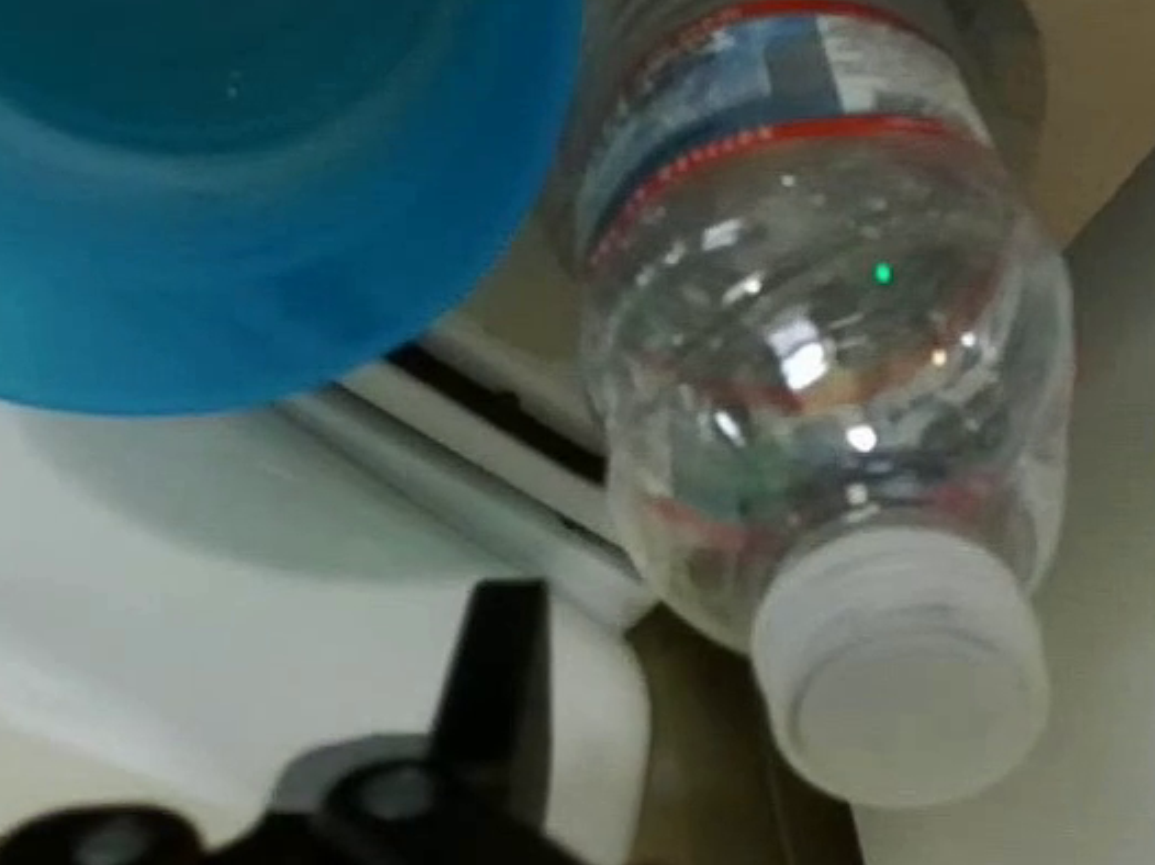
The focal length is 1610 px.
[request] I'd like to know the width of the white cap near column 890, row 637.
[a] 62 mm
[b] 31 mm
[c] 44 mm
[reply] [b] 31 mm
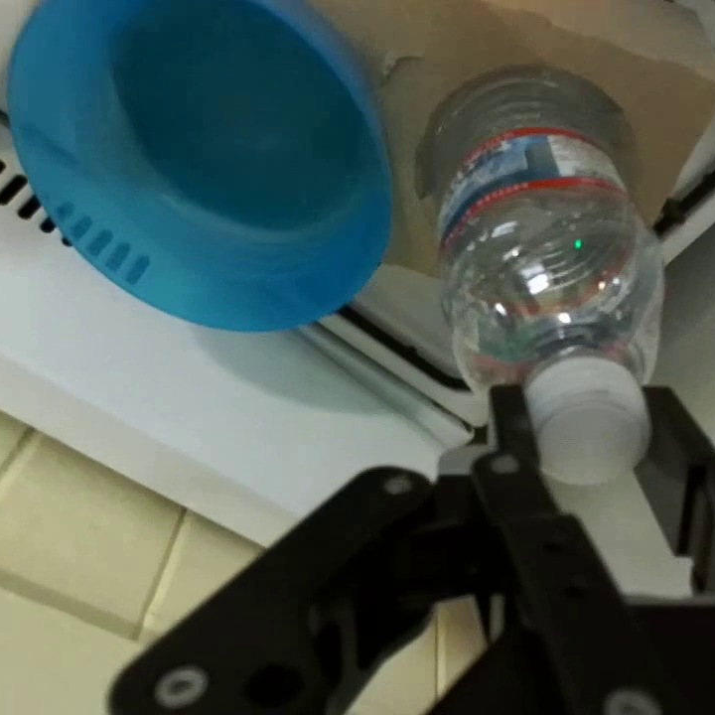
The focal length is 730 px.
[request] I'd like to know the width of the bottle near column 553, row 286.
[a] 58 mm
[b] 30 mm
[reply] [a] 58 mm
